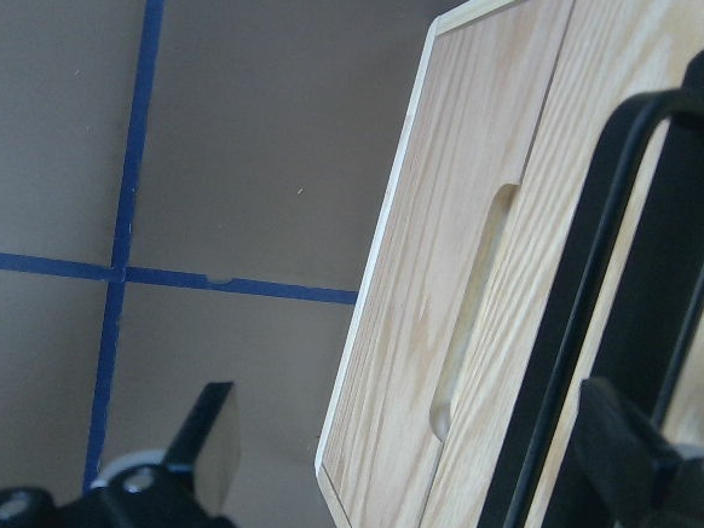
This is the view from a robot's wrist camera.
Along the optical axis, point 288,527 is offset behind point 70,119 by 95 mm.
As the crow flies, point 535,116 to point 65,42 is 267 mm.
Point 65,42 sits 329 mm from the camera.
